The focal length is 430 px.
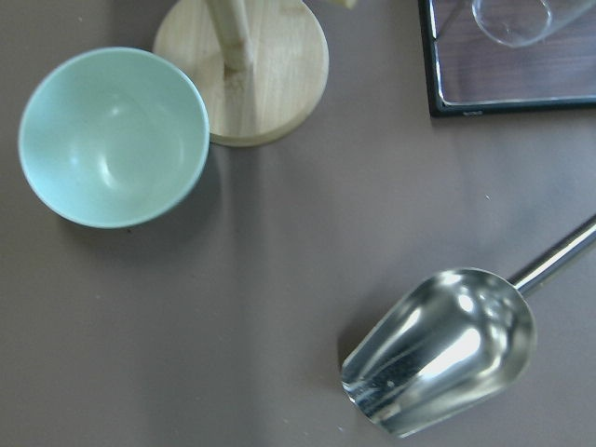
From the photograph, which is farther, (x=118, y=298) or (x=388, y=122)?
(x=388, y=122)

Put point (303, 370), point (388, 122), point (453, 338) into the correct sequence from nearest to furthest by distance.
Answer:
point (453, 338) < point (303, 370) < point (388, 122)

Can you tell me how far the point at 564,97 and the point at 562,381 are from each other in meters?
0.240

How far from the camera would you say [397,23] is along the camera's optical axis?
1.258 feet

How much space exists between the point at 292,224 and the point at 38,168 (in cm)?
19.5

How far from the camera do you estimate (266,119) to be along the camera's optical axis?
36.0cm

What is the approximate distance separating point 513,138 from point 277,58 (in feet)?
0.704

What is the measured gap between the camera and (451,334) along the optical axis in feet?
1.064

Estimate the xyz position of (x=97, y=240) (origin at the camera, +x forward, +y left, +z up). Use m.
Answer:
(0.354, 0.166, -0.015)

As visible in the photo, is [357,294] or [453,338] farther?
[357,294]

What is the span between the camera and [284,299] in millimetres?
352

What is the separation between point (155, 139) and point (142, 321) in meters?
0.150

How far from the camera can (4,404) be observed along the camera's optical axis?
0.337 m

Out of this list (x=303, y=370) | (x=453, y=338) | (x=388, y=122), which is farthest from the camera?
(x=388, y=122)

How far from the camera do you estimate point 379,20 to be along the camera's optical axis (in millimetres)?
383

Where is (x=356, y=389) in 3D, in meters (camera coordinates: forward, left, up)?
(0.334, -0.044, -0.130)

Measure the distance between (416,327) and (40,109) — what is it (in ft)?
1.055

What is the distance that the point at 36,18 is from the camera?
37.6 cm

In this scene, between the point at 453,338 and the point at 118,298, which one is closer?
the point at 453,338

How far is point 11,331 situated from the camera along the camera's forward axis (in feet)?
1.128

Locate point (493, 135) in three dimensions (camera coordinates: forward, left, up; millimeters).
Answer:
(373, -168, 75)

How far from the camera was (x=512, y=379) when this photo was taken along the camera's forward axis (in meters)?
0.312

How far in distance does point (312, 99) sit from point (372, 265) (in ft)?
0.490
